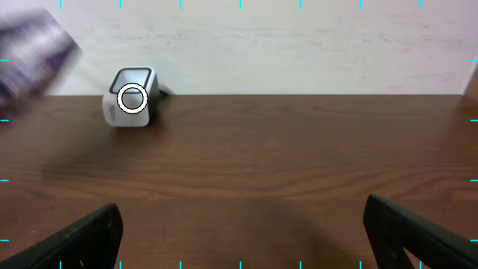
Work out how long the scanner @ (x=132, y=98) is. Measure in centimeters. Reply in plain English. It's 14 cm long.
